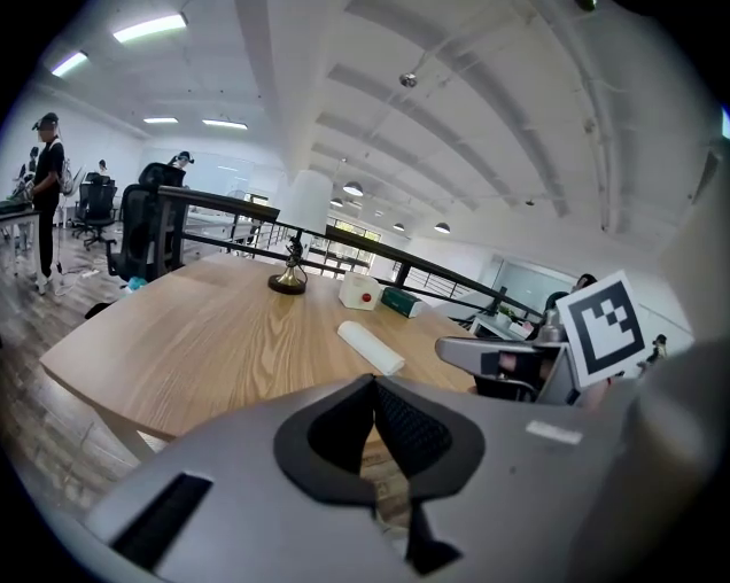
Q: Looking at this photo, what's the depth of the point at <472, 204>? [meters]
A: 4.68 m.
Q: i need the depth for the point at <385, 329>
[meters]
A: 0.53 m.
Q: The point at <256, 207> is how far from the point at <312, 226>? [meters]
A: 0.53 m.
